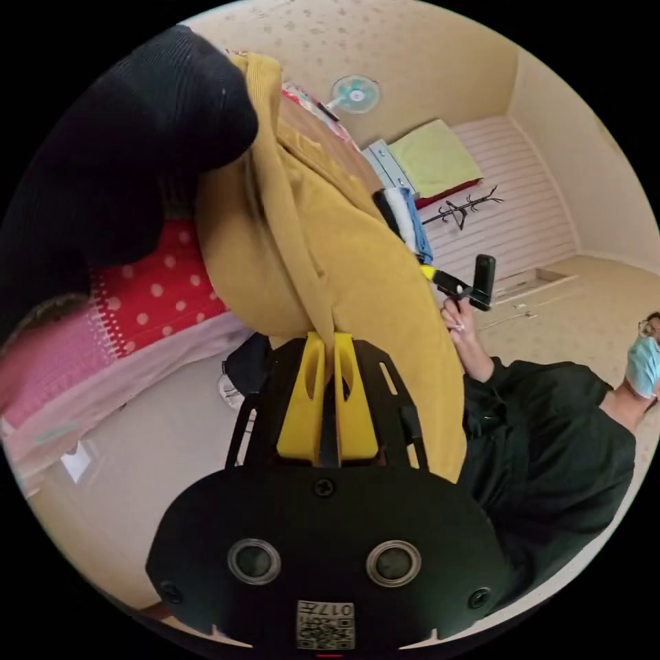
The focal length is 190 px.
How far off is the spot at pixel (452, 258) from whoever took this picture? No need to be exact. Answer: Around 2.4 metres.
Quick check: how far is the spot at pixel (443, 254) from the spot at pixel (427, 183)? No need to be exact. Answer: That's roughly 1.0 metres.
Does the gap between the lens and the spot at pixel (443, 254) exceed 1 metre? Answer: Yes
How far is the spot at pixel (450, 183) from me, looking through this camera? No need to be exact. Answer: 1.7 metres, roughly.
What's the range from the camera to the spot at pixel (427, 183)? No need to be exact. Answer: The depth is 1.8 metres.
